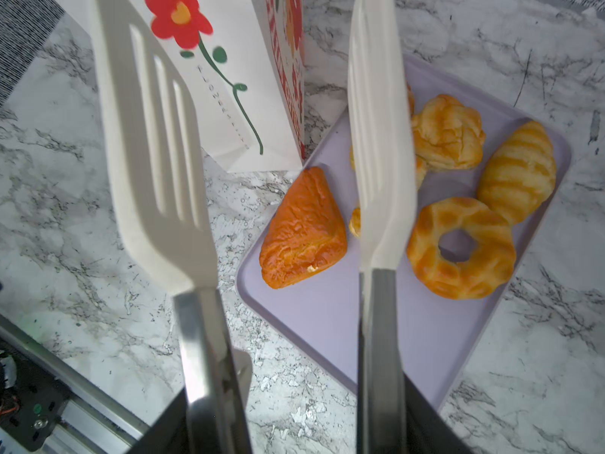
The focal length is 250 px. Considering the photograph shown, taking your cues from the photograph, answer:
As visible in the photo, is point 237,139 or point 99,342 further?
point 99,342

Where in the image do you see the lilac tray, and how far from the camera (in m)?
(341, 333), 0.307 m

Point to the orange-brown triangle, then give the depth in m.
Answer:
(303, 231), 0.284 m

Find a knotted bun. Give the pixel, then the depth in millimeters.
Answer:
[445, 131], 290 millimeters

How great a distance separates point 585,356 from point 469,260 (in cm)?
16.0

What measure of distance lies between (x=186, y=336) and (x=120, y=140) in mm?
48

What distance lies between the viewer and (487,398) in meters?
0.285

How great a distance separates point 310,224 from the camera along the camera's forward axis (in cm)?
28.3

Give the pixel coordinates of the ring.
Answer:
(460, 248)

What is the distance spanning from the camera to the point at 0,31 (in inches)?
16.54

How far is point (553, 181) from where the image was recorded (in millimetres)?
273

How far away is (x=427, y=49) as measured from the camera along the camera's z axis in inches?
13.91

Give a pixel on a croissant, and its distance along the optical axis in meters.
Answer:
(517, 171), 0.273 meters

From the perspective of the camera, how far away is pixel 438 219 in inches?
11.10

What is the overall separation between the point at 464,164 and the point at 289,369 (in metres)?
0.304

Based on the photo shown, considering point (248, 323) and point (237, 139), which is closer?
point (237, 139)

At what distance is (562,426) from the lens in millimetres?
275

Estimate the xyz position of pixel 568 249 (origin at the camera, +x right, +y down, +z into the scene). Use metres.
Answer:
(0.312, 0.025, 0.299)

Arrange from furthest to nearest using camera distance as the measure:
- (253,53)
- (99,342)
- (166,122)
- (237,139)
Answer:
1. (99,342)
2. (237,139)
3. (253,53)
4. (166,122)

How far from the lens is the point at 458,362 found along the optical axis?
0.944ft

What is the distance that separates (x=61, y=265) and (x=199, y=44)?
0.374 metres

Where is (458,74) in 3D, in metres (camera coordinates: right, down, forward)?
(0.215, -0.197, 0.344)
